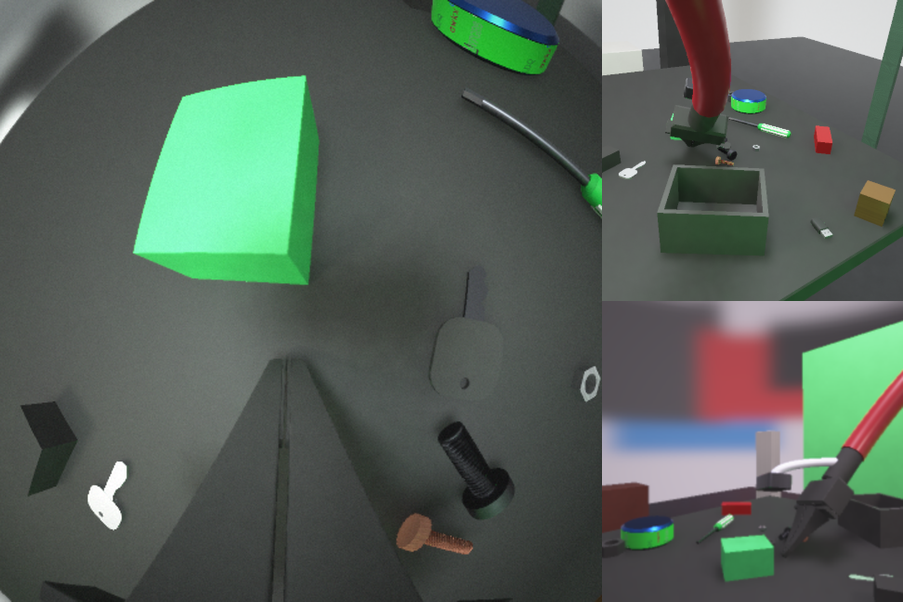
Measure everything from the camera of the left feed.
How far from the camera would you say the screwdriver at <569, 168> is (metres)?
0.077 m.
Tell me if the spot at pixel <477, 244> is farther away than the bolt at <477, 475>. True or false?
True.
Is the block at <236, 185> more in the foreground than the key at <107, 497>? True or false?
True.
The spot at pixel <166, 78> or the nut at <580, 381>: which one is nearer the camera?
The nut at <580, 381>.
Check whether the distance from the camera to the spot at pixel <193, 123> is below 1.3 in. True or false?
False.
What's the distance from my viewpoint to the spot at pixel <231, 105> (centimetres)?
7.4 cm.
